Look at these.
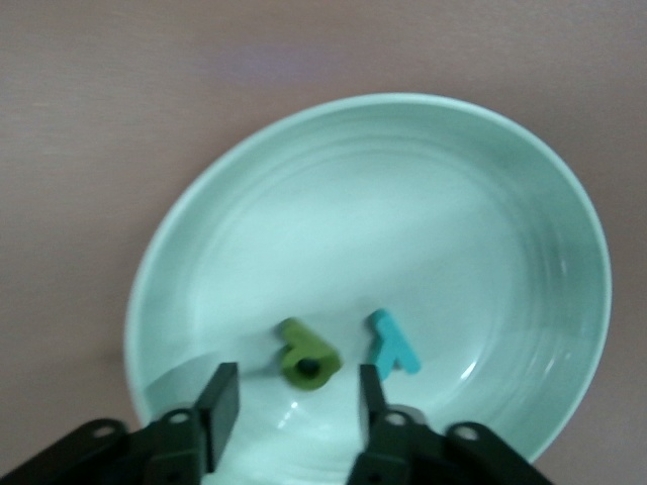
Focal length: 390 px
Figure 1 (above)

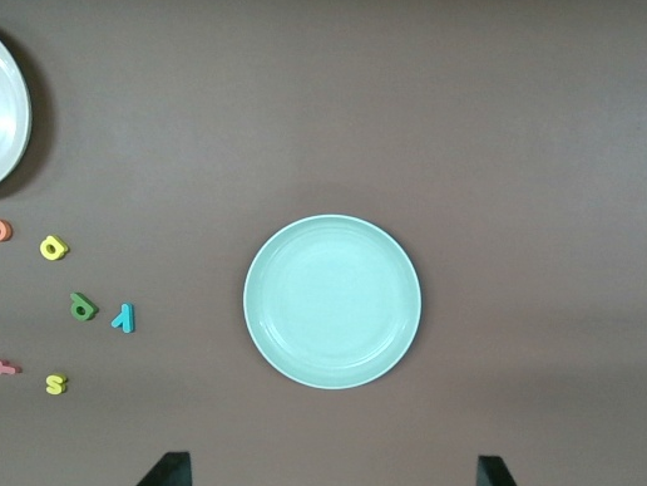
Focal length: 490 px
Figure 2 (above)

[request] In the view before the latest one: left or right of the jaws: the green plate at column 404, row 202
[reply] Right, judging by the image.
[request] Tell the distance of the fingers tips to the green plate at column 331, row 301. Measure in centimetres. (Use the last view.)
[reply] Close to 40.1cm.
